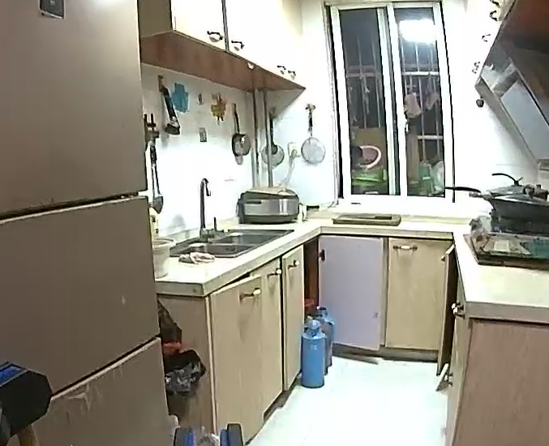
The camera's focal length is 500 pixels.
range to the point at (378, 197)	3.35 m
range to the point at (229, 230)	2.72 m
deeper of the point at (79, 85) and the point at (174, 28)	the point at (174, 28)
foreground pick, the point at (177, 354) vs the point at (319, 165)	the point at (177, 354)
